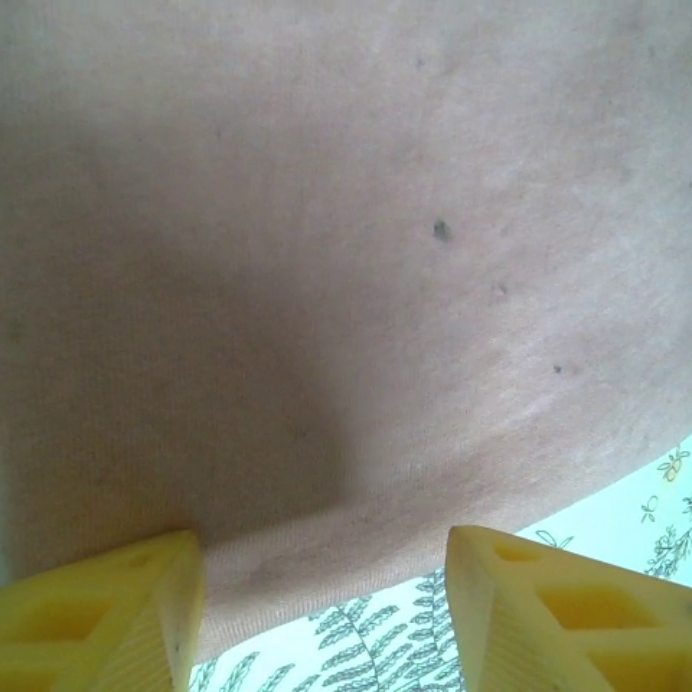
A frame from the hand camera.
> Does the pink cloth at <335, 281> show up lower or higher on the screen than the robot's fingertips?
Higher.
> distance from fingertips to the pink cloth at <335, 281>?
~4.8 centimetres.
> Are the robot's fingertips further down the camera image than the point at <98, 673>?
No.
